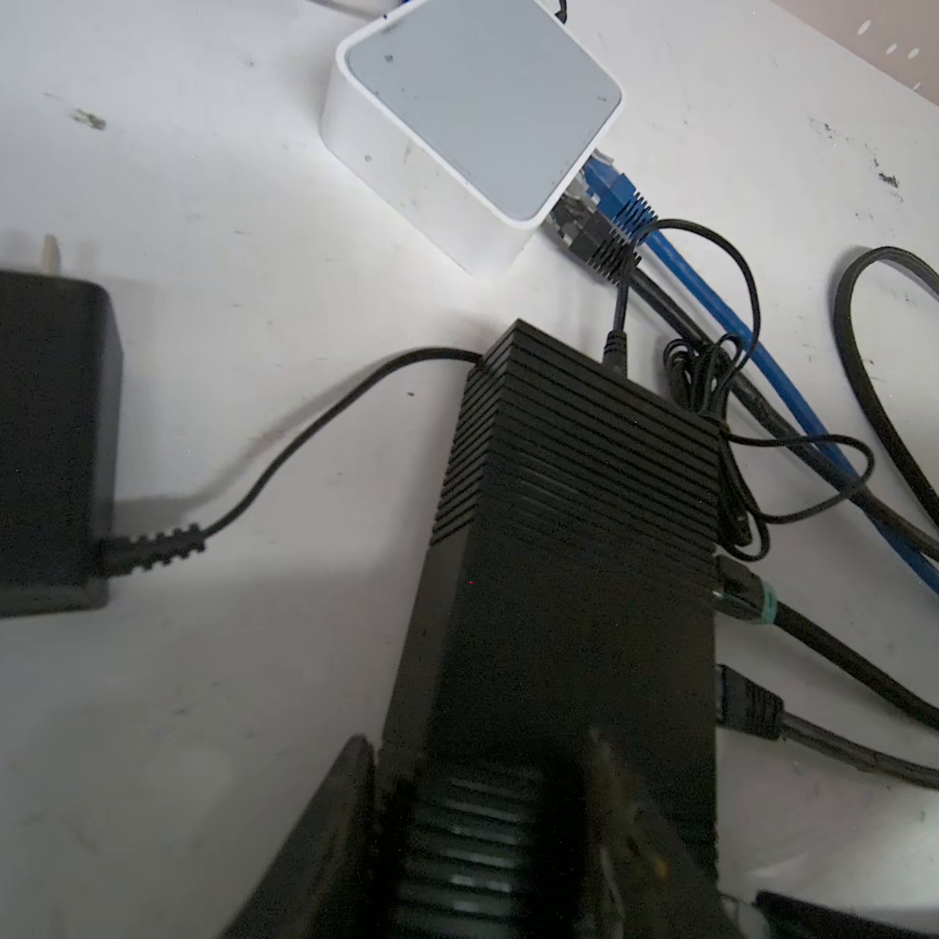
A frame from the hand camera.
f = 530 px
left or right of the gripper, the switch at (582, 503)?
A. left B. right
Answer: B
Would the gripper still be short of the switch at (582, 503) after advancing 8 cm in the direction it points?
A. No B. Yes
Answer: A
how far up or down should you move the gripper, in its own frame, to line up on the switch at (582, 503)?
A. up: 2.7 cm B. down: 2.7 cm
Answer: A
